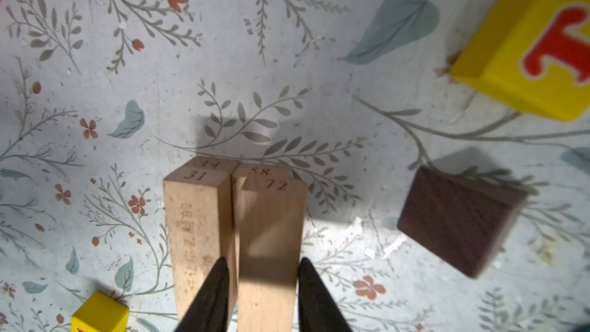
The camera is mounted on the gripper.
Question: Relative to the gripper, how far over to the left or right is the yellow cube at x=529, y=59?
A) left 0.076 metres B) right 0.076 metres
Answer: B)

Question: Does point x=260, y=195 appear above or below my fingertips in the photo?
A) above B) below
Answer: A)

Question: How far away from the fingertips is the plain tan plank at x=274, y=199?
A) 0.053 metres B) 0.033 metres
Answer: B)

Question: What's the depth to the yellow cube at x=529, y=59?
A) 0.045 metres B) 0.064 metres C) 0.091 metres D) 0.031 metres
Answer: B)

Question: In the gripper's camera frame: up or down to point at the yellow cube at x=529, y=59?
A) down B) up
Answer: B)

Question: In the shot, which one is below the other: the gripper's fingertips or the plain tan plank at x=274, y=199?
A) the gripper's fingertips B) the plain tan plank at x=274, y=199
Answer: A)

